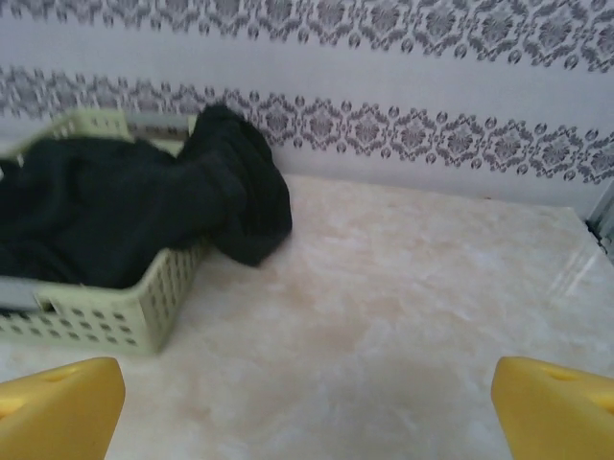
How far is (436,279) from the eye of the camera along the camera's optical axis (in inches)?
14.99

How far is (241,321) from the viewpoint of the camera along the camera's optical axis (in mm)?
327

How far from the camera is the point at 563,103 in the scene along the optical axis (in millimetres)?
435

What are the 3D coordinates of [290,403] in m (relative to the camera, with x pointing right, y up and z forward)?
(-0.012, -0.123, 0.271)

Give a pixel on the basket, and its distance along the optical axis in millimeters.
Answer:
(115, 321), 259 millimeters

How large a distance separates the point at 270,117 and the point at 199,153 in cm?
14.0

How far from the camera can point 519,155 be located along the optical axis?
0.479 meters

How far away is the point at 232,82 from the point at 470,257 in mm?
354

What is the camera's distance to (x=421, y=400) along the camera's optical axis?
27.9 centimetres

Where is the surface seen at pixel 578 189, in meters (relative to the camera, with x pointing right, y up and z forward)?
(0.358, 0.059, 0.494)

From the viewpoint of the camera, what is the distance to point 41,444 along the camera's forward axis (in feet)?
0.217

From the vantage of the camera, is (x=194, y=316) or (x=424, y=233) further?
(x=424, y=233)

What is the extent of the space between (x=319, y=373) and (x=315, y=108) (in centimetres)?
32.8

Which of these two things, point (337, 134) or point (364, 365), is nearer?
point (364, 365)

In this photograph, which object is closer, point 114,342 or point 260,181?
point 114,342

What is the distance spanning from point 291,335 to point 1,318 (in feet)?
0.712

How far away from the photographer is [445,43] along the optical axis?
41.6 centimetres

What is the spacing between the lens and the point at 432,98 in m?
0.453

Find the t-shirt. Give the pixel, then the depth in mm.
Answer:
(125, 216), 286 mm
